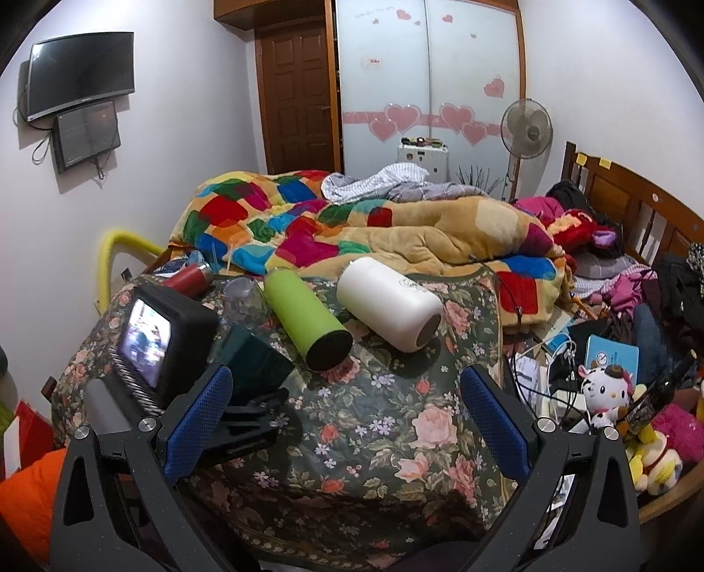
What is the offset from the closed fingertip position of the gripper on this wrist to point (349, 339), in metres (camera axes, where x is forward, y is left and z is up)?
(0.196, -0.006, -0.022)

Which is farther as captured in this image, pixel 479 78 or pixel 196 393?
pixel 479 78

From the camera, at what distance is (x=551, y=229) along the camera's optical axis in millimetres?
761

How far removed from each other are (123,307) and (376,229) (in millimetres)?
725

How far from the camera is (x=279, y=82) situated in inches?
83.47

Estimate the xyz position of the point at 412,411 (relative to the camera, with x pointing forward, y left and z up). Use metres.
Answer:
(0.281, -0.079, -0.137)

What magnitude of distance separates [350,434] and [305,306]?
0.17 m

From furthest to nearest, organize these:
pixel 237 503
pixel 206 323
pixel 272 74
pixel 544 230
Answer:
pixel 272 74
pixel 544 230
pixel 237 503
pixel 206 323

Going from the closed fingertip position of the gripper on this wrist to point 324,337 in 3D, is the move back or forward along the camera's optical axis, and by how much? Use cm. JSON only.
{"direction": "forward", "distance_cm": 17.2}

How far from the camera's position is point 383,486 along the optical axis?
218 mm

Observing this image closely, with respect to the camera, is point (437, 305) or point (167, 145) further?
point (167, 145)

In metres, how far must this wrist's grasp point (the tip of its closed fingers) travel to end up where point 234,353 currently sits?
0.14

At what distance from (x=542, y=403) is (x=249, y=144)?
3030mm

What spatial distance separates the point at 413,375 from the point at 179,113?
2113 millimetres

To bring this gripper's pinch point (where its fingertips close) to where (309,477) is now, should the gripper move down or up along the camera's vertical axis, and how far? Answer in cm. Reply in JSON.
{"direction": "down", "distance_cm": 15.4}

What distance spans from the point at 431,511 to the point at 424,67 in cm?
233.9

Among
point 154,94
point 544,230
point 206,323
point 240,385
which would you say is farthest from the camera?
point 154,94

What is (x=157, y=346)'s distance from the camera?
5.62 inches

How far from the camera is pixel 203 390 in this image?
94 millimetres

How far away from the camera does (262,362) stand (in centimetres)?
23.0

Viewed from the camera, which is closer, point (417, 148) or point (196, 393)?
point (196, 393)

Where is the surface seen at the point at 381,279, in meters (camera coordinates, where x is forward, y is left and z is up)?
(0.339, -0.048, 0.015)

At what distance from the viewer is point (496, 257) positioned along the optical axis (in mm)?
647

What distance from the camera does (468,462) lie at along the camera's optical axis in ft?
0.77

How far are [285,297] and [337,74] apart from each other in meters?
2.06

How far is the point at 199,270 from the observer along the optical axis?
1.498 ft

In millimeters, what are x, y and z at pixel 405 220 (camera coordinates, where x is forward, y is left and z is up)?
(772, -183, 209)
